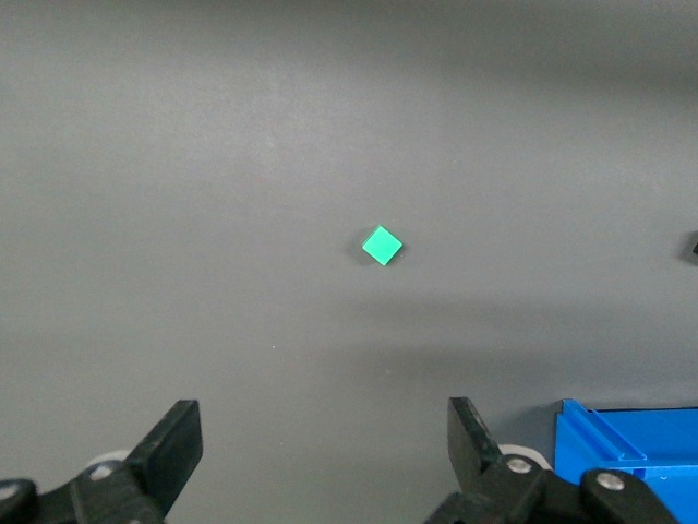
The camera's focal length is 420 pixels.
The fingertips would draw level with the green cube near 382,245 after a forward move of 14.7 in.
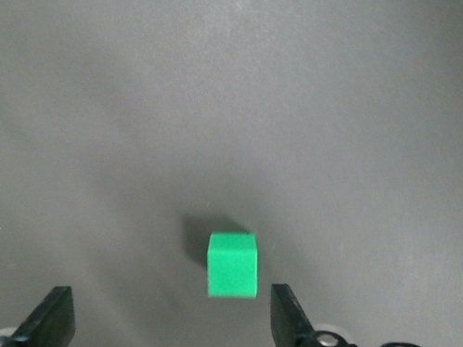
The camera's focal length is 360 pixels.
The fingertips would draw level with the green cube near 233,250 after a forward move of 3.4 in.
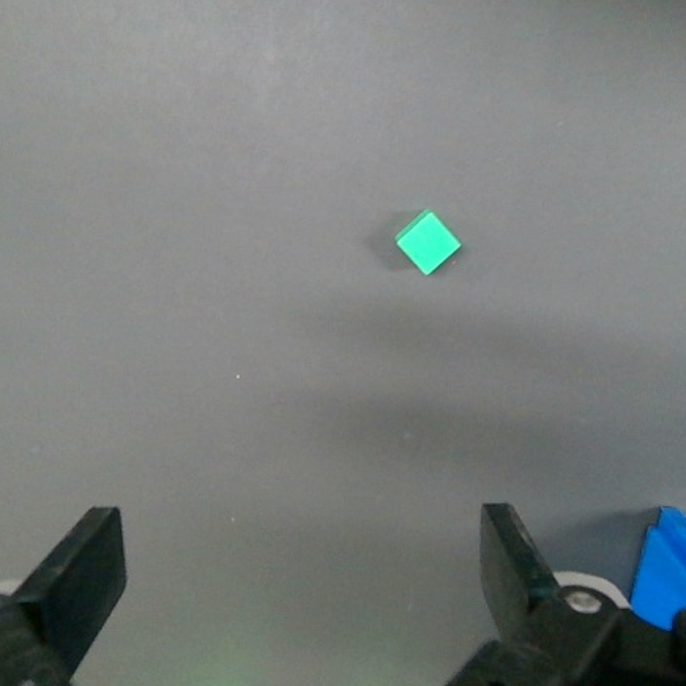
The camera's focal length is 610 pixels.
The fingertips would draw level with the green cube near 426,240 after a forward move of 13.0 in.
